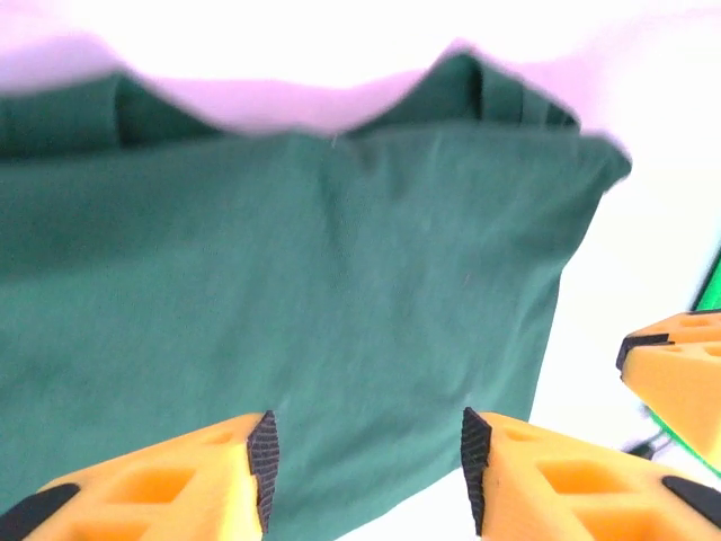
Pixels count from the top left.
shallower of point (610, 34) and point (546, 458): point (546, 458)
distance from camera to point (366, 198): 16.2 centimetres
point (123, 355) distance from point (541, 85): 21.7 centimetres
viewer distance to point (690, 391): 14.1 centimetres
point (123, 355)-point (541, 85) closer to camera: point (123, 355)
